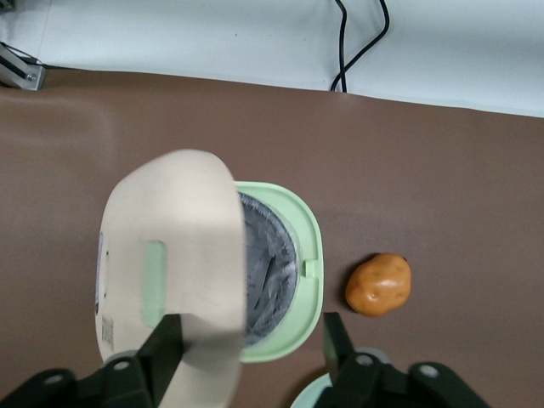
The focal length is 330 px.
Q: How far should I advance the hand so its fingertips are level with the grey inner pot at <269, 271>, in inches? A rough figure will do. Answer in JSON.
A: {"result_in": 5}
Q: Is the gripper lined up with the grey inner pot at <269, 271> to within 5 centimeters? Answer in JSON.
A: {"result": true}
